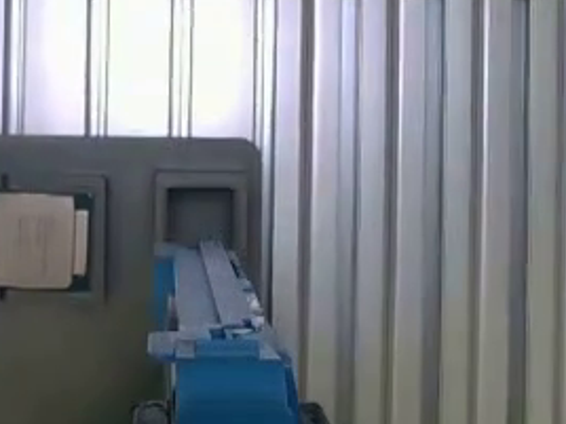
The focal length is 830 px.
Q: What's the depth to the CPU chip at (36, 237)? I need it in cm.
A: approximately 36.4 cm
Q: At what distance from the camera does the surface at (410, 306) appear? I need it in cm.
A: approximately 40.6 cm
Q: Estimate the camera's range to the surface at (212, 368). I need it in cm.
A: approximately 13.6 cm
